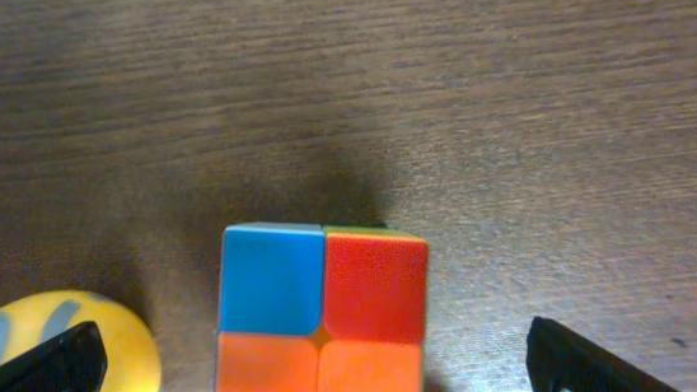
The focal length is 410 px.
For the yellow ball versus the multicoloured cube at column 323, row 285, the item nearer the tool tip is the multicoloured cube.
